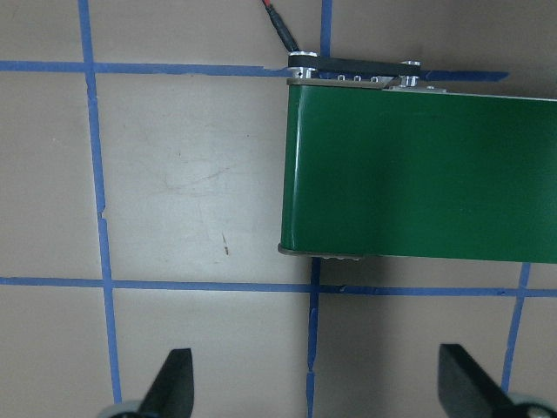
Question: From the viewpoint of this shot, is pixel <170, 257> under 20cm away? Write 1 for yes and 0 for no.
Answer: 0

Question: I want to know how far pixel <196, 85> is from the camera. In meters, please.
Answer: 0.414m

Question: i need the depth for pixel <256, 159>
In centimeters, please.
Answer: 43.4cm

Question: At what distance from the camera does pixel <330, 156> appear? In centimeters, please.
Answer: 36.2cm

